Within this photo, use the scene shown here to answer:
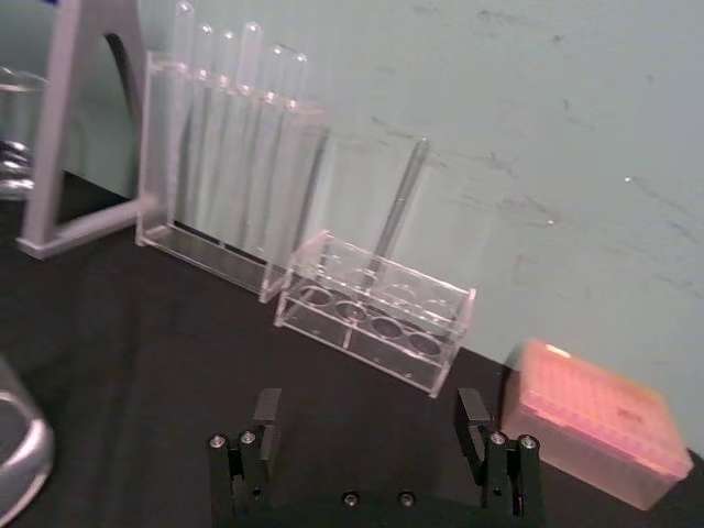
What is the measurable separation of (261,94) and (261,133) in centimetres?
6.1

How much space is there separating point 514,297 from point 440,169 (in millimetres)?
137

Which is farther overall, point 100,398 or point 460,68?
point 460,68

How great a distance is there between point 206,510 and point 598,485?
0.279 m

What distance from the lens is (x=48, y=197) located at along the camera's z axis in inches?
14.60

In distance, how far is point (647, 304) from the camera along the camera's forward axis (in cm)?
36.2

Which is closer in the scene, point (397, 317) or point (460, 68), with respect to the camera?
point (460, 68)

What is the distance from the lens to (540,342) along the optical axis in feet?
1.263

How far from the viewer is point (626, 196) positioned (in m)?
0.339

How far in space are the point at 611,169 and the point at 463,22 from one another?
16.3 cm

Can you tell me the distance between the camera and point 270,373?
335 millimetres

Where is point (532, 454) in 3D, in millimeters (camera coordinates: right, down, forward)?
(56, 58, 132)

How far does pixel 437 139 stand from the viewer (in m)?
0.374

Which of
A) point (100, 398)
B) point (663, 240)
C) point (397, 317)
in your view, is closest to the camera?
point (100, 398)

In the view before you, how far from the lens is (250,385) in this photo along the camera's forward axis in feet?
1.046

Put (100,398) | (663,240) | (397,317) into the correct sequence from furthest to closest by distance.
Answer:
(397,317) → (663,240) → (100,398)

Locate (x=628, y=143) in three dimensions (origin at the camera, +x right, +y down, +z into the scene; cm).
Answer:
(21.2, -9.2, 32.6)

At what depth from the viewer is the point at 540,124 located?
34.2 cm

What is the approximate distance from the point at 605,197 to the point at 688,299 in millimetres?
109

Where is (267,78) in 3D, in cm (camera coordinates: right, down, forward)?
(-6.7, -15.4, 35.7)

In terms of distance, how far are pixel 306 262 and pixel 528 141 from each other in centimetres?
21.8

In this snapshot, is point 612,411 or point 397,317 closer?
point 612,411

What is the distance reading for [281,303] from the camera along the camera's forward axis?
0.377m
